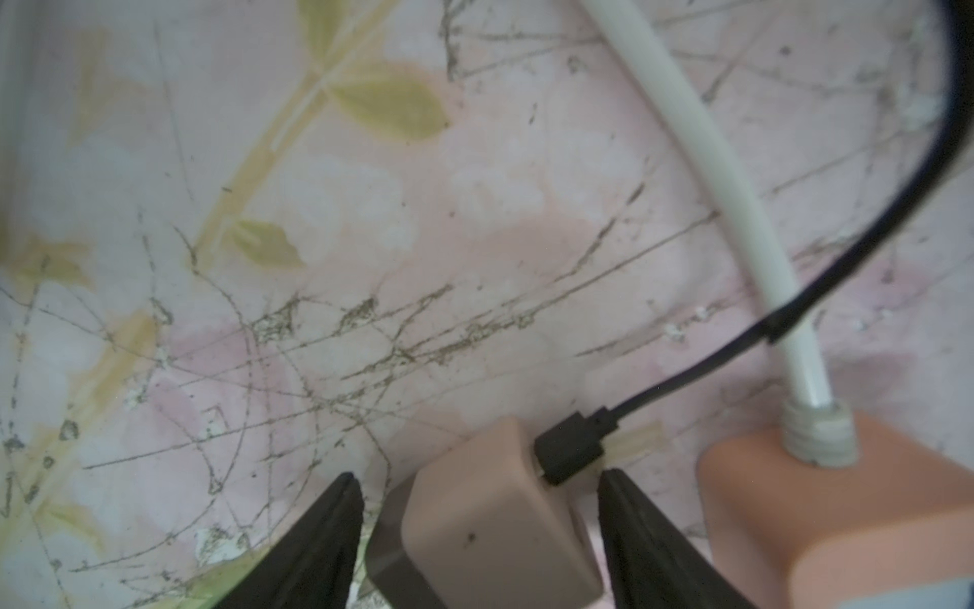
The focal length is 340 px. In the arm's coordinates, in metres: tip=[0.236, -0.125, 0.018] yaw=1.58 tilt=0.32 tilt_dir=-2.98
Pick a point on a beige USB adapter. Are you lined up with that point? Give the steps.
Beige USB adapter: at (490, 528)
Spot straight below the gripper: (480, 490)
Offset right in the image: about 0.003 m
Offset up in the image: about 0.004 m
Image right, in the arm's axes = (cos(yaw), sin(yaw)) = (cos(1.58), sin(1.58)) = (-0.009, 1.000)
Image up, in the arm's axes = (-sin(yaw), cos(yaw)) = (-1.000, -0.009)
Move = offset right * image right + offset up * image up = 0.003 * (-0.009, 1.000) + 0.004 * (-1.000, -0.009) = (-0.004, 0.003) m
New position = tip + move = (0.236, -0.125) + (-0.004, 0.003) = (0.232, -0.122) m
Length of the move = sqrt((-0.004)^2 + 0.003^2) = 0.005 m
Lined up (within 0.02 m)? 0.005 < 0.02, so yes
